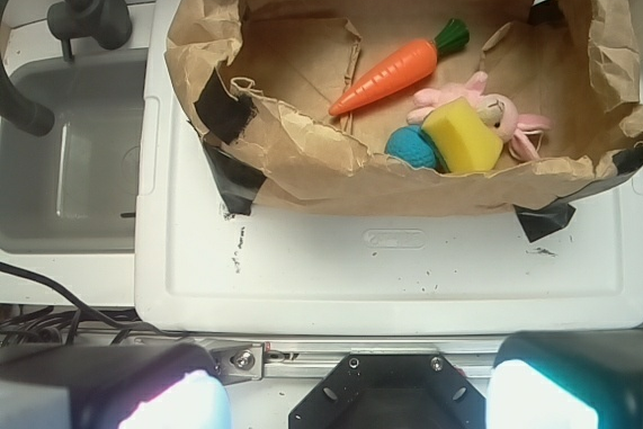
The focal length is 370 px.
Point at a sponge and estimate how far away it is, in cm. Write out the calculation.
Location: (469, 145)
Edges: (441, 154), (484, 125)
Apparent span = sqrt((484 - 441)**2 + (154 - 125)**2) = 52 px
Actual span ~ 3.5 cm
Distance from the camera = focal length * actual span / apparent span = 370 * 3.5 / 52 = 24.9 cm
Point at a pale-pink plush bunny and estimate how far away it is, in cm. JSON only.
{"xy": [497, 109], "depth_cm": 25.1}
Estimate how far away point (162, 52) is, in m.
0.302
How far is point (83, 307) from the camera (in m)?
0.293
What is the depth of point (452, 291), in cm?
27.7
